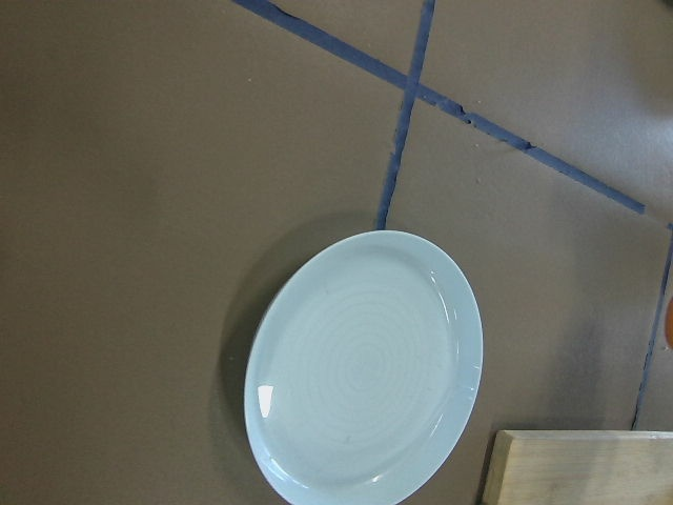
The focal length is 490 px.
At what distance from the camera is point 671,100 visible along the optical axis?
0.51 meters

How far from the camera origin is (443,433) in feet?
1.20

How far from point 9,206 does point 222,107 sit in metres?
0.11

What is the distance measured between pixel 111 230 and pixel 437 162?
0.22 meters

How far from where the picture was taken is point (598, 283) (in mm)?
476

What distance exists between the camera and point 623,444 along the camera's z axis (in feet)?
1.65

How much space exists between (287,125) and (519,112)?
20.7cm

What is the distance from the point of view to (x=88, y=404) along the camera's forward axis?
24.5 centimetres

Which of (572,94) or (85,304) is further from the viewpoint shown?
(572,94)

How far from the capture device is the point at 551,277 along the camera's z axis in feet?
1.43

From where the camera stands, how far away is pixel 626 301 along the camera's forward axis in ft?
1.66

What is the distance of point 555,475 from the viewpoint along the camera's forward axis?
0.44m

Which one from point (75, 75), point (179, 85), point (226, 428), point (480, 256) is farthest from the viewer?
point (480, 256)

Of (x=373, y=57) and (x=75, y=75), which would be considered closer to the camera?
(x=75, y=75)

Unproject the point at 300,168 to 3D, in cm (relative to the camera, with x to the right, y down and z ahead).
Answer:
(-2.2, -5.2, 29.4)

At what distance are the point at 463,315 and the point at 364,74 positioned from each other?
18.5cm

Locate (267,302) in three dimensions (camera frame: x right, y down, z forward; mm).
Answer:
(-41, 28, 291)

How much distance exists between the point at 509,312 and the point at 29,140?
1.163 feet

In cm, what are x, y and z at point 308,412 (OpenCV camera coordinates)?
(-1.8, 9.9, 30.9)

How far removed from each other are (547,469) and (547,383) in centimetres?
7.5

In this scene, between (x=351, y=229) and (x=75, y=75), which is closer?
(x=75, y=75)

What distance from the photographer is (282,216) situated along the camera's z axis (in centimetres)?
29.1

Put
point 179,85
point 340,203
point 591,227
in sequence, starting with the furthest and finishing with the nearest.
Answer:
1. point 591,227
2. point 340,203
3. point 179,85
